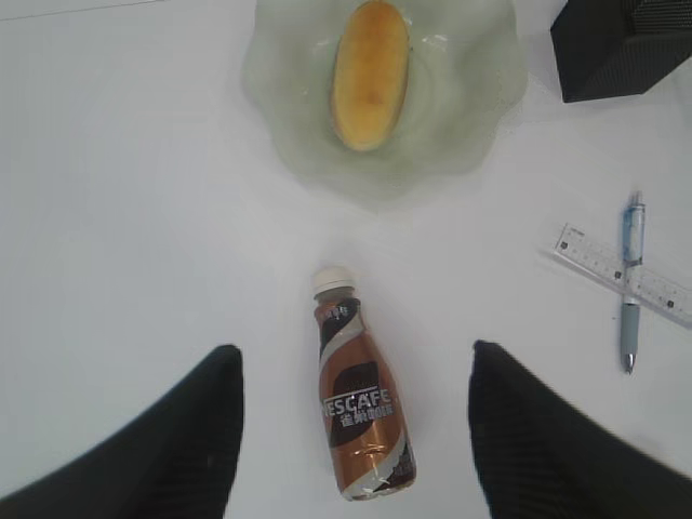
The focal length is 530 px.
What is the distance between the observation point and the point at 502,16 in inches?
16.62

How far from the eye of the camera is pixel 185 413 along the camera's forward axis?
0.09m

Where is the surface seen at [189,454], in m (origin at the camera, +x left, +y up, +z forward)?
(0.025, -0.034, 0.085)

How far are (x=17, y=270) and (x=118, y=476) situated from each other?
44.5cm

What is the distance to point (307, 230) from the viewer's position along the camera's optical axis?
448 millimetres

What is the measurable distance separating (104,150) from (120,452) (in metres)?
0.43

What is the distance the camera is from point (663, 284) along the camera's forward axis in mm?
437

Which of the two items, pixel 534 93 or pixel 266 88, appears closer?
pixel 266 88

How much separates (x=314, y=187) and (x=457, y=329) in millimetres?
168

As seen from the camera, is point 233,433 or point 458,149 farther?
point 458,149

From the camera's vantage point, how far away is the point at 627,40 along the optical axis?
36.1cm

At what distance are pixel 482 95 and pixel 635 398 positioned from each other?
10.71 inches

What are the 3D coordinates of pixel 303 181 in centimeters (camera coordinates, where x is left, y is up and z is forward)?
(3.7, 5.2, 45.4)

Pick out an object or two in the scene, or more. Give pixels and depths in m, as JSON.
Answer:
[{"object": "coffee bottle", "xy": [363, 410], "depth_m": 0.370}]

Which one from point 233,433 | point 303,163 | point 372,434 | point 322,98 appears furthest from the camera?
point 322,98

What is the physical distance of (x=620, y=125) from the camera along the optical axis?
46.1cm

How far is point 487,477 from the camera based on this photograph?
10.8cm

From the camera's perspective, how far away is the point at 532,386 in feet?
0.32
